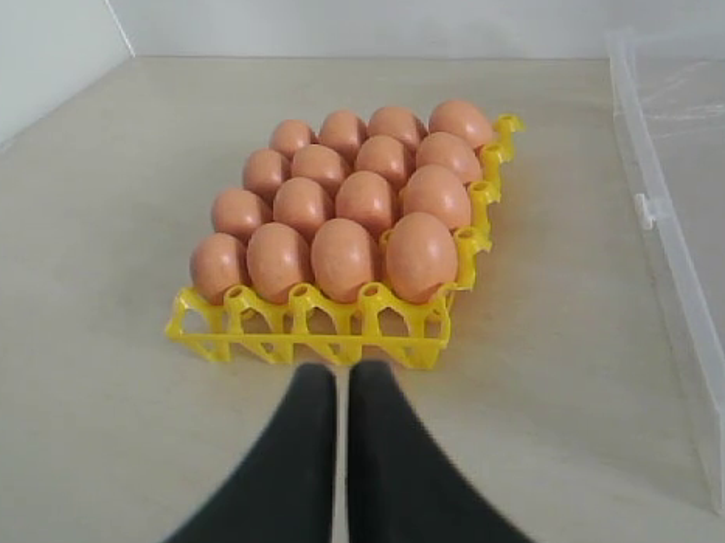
the brown eggs at pixel (418, 255) distance from lens (centimeters) = 45
distance from camera to the table at pixel (39, 385) (centimeters) = 56
distance camera to the yellow tray at pixel (319, 334) (centimeters) = 47
measured depth of the spot at pixel (211, 321) (centimeters) = 51
depth to the spot at pixel (421, 303) (centimeters) = 46
depth at the spot at pixel (151, 452) (centimeters) = 47
farthest of the spot at pixel (606, 309) and the spot at pixel (440, 83) = spot at pixel (440, 83)
farther of the spot at pixel (3, 191) and the spot at pixel (623, 303) = spot at pixel (3, 191)
